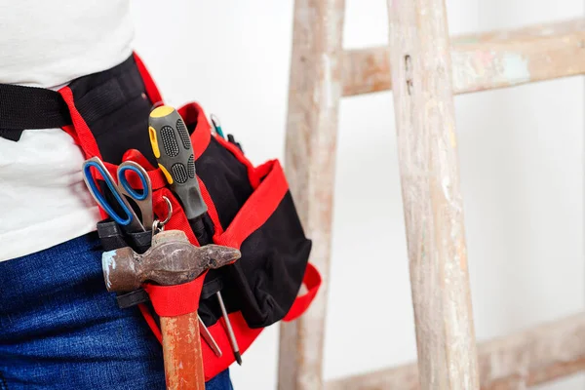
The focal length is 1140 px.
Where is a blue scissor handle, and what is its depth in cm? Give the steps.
Pixel: (111, 188)
Endpoints: (87, 162), (127, 224)
Span in pixels = √((127 - 87)² + (224 - 162)²) = 74 px
Actual span ≈ 6.0 cm
Distance = focal length × actual span / span in pixels = 1140 × 6.0 / 74 = 92.4 cm
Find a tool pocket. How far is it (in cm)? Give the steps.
Pixel: (250, 230)
Endpoints: (197, 105), (271, 322)
Span in pixels = √((271 - 197)² + (322 - 105)²) = 229 px
Actual span ≈ 20.6 cm
Distance = focal length × actual span / span in pixels = 1140 × 20.6 / 229 = 102.6 cm
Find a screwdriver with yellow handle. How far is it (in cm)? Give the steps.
Pixel: (183, 179)
Endpoints: (160, 107), (240, 363)
Span in pixels = √((240 - 160)² + (363 - 107)²) = 268 px
Actual span ≈ 21.3 cm
Distance = focal length × actual span / span in pixels = 1140 × 21.3 / 268 = 90.6 cm
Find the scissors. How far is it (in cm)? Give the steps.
Pixel: (122, 193)
Endpoints: (89, 159), (151, 225)
Span in pixels = √((151 - 89)² + (225 - 159)²) = 91 px
Actual span ≈ 7.3 cm
Distance = focal length × actual span / span in pixels = 1140 × 7.3 / 91 = 91.5 cm
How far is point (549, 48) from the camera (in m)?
1.169
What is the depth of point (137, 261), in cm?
89.3
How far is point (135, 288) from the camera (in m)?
0.906
